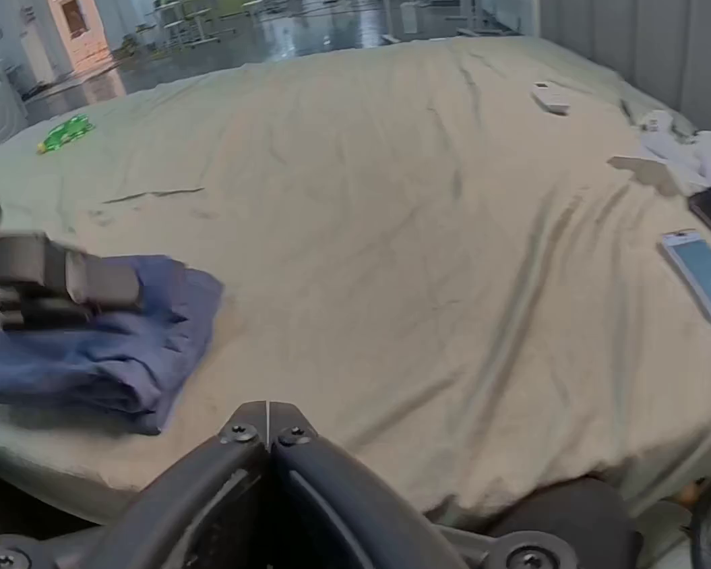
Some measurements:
Q: Tell me how far into the scene the surface at (30, 474) sits, measured from the camera. In centimeters, please.
A: Approximately 21.7cm
Q: What is the depth value of the surface at (239, 320), in centimeters?
A: Approximately 31.1cm
Q: The surface at (509, 17) and the surface at (30, 474): distance, in centimeters?
A: Approximately 429.5cm
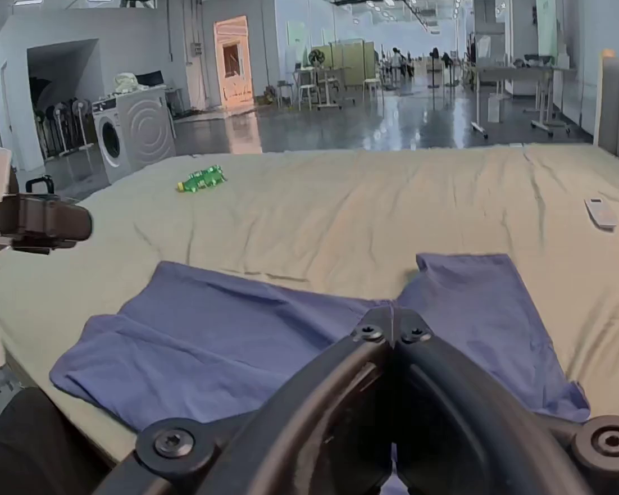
Q: Tell me how far into the scene the surface at (265, 4) sits, measured from the camera. In centimeters, please.
A: Approximately 583.7cm
Q: What is the depth value of the surface at (528, 226), in centimeters?
A: Approximately 51.7cm
Q: The surface at (513, 26) and the surface at (133, 117): distance, in centimeters?
A: Approximately 596.3cm
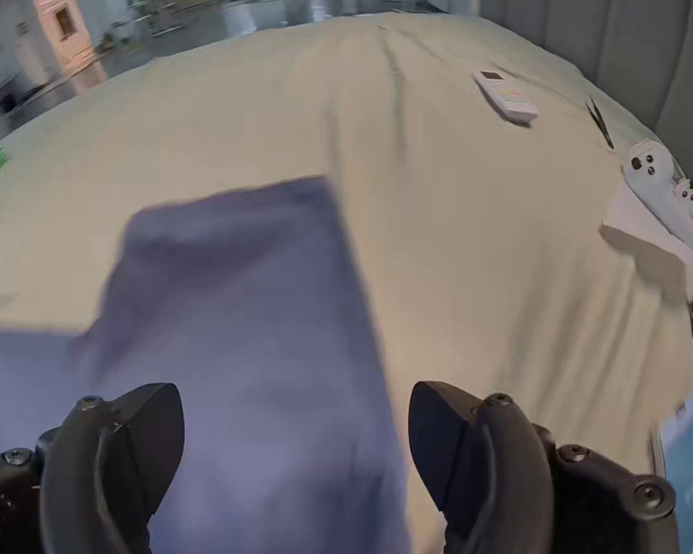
Q: Tell me how far into the scene the surface at (514, 209) sits, measured from the camera. In centimeters, please.
A: Approximately 21.3cm
Q: What is the depth value of the surface at (51, 390), in centimeters?
A: Approximately 14.0cm
Q: The surface at (157, 300) and the surface at (51, 390): distance, in centimeters?
A: Approximately 11.5cm
